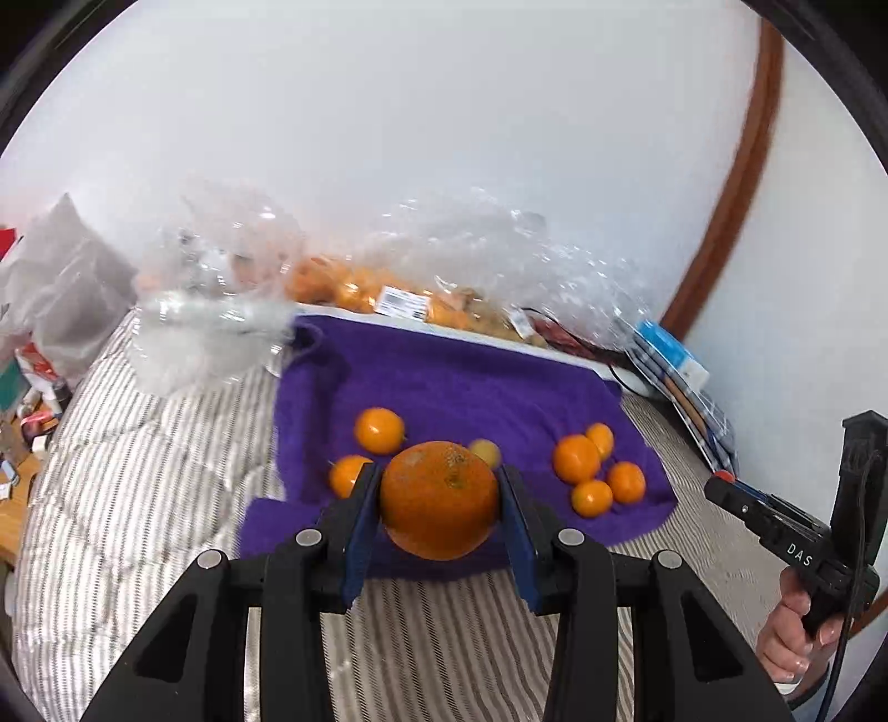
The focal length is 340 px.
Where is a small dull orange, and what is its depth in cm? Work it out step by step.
Location: (377, 427)
Endpoints: (353, 431), (404, 431)
Apparent size = 404 - 353 = 51 px
Actual size ≈ 3.6 cm
Depth = focal length · actual size / apparent size = 340 · 3.6 / 51 = 24.0 cm
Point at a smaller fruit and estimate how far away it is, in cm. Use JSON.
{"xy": [590, 497], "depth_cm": 24.4}
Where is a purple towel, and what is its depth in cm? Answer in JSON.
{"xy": [451, 389], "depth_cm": 32.8}
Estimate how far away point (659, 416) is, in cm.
46.7
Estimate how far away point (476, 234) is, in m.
0.44
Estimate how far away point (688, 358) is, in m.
0.46
